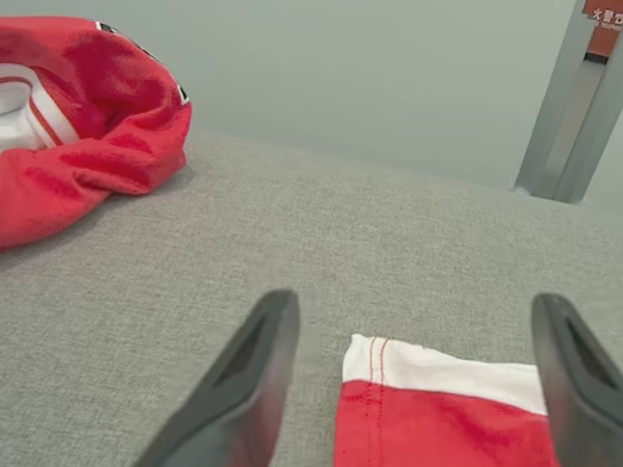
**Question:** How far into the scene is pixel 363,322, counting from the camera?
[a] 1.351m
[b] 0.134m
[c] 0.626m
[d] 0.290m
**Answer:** d

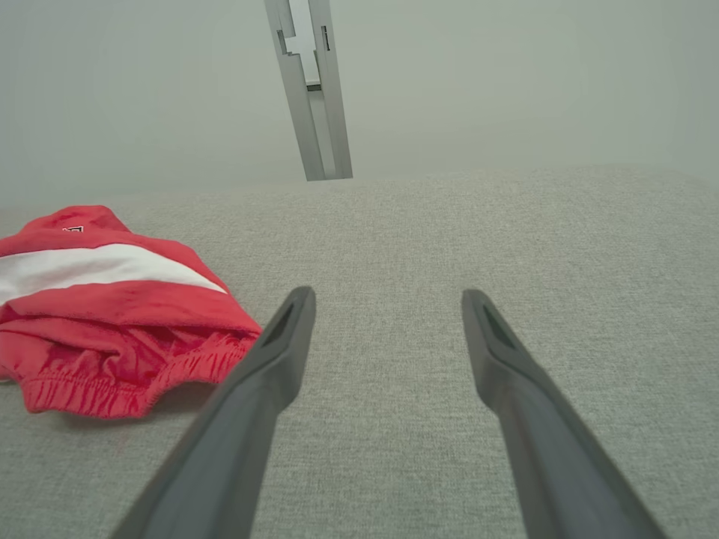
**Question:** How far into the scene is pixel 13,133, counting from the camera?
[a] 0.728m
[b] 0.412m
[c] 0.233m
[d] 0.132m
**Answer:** a

